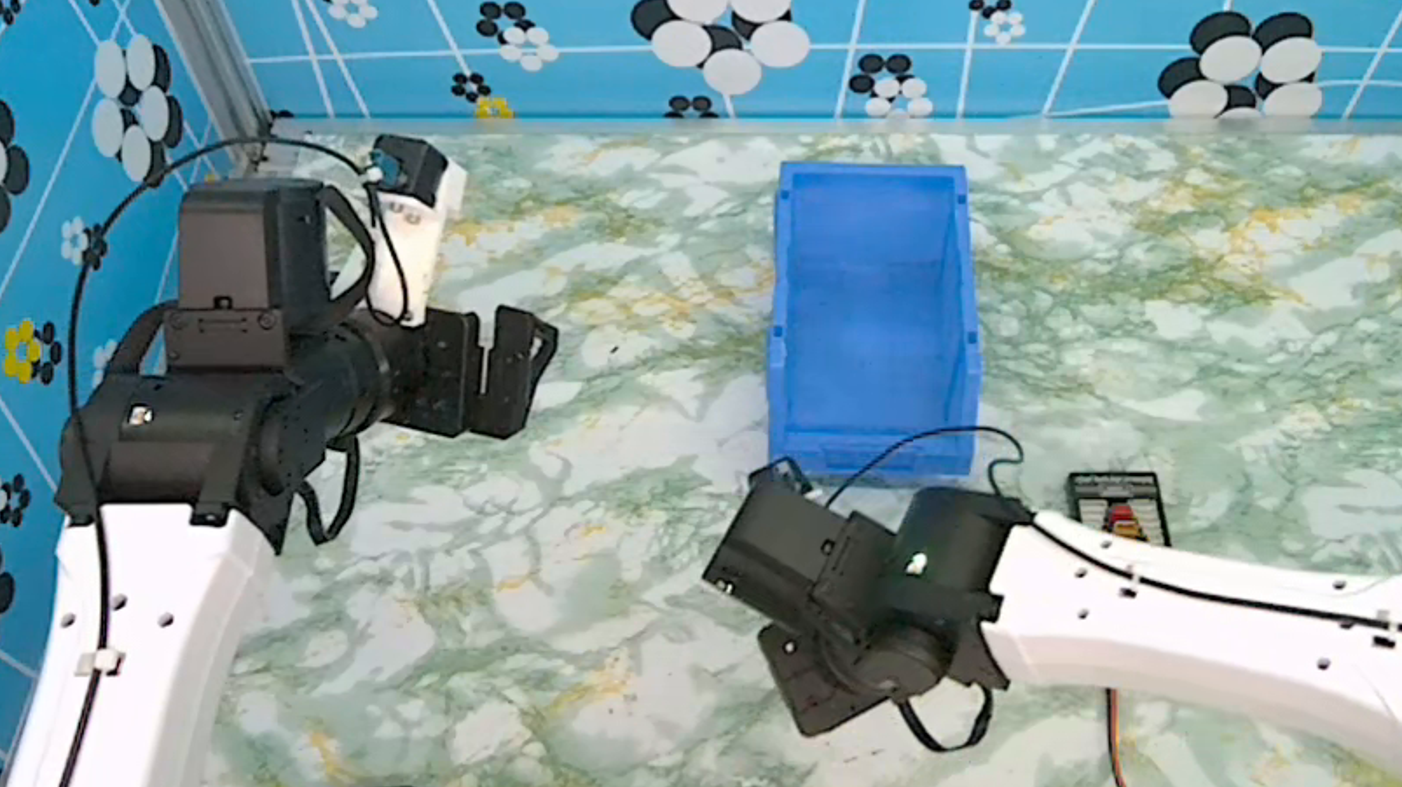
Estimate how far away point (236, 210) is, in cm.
53.0
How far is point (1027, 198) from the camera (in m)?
1.172
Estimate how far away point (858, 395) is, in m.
1.030
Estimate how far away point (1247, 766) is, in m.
0.853
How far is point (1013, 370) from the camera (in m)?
1.050
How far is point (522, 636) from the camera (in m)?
0.915
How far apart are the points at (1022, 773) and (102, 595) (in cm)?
61.0
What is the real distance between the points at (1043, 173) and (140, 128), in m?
0.791
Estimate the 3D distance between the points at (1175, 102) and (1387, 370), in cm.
33.0
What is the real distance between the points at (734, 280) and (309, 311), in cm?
56.6
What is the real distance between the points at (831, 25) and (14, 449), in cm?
74.3
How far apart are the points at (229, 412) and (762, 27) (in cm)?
77.2
